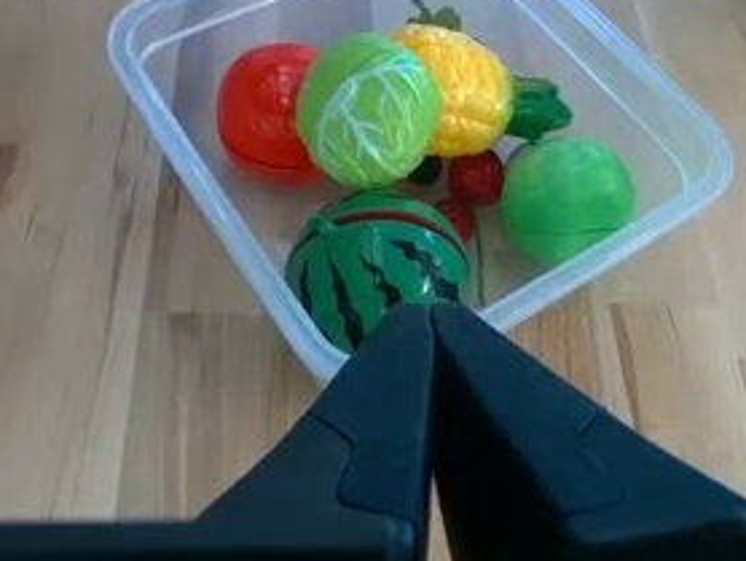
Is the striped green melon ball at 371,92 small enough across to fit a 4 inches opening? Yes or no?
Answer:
Yes.
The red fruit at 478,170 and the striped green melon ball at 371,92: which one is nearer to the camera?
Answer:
striped green melon ball
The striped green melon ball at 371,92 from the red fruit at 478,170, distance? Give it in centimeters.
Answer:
9.2
